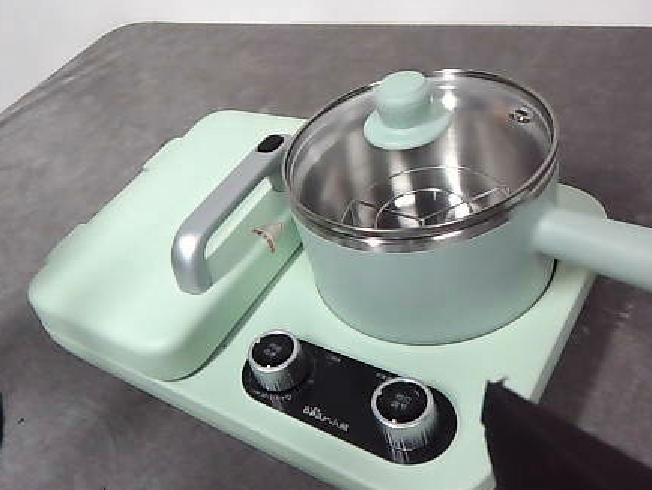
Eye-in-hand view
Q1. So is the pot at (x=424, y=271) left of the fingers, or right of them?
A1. right

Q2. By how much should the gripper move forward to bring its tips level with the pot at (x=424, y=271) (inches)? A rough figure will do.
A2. 9

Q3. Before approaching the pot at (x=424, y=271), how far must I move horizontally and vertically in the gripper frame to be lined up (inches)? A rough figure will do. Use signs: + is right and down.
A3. 4, 3

